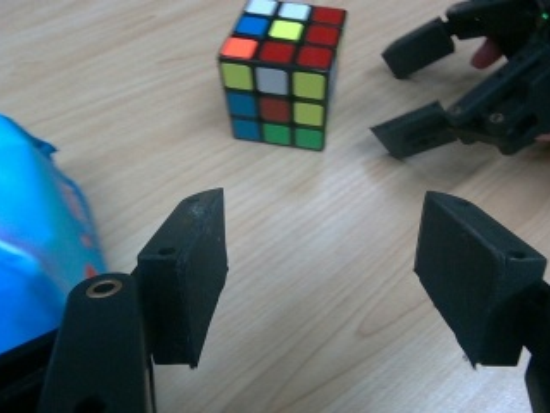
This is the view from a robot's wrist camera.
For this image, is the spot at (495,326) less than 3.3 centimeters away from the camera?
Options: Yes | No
No
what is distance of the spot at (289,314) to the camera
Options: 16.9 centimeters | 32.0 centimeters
16.9 centimeters
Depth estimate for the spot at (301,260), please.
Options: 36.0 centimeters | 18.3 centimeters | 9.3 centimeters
18.3 centimeters
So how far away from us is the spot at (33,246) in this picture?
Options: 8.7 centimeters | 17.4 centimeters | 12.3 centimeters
12.3 centimeters
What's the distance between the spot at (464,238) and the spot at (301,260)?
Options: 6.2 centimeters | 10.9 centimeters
10.9 centimeters
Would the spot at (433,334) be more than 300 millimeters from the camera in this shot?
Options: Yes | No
No
